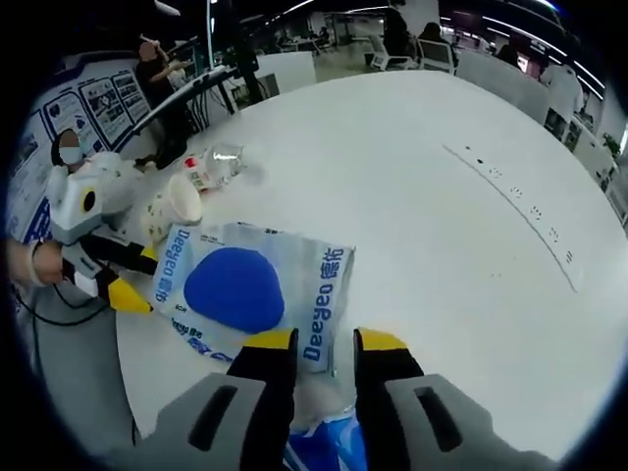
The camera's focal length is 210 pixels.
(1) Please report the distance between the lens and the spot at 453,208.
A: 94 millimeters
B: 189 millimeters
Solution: B
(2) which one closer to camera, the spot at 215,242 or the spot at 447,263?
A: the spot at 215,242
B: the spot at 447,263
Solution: B
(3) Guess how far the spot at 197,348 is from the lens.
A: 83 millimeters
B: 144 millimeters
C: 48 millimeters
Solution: B
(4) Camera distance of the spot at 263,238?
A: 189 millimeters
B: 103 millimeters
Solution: A
